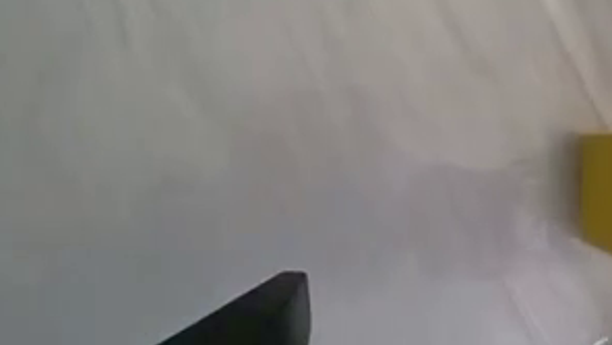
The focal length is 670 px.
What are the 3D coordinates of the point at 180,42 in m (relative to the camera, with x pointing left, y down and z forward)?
(0.031, -0.033, 0.181)

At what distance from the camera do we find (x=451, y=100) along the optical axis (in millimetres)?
181

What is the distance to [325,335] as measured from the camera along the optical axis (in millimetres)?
186

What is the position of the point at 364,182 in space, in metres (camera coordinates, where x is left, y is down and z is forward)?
(-0.016, 0.003, 0.183)

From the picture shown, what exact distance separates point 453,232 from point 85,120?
10.1 centimetres

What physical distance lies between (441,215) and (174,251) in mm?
72

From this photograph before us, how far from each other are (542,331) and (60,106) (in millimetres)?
143

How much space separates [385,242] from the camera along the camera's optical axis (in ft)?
0.603

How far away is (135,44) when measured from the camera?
18.2 centimetres

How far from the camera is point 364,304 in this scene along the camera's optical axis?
18.5cm

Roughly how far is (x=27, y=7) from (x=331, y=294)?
10.6 centimetres

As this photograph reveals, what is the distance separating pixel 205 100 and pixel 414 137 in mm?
56

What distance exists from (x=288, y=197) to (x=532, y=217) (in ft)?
0.223

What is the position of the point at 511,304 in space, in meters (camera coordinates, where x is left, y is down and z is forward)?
(-0.059, 0.038, 0.184)

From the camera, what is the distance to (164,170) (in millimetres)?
184

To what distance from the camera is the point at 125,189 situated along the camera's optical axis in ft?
0.605

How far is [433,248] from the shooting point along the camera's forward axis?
7.22 inches

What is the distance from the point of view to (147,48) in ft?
0.596
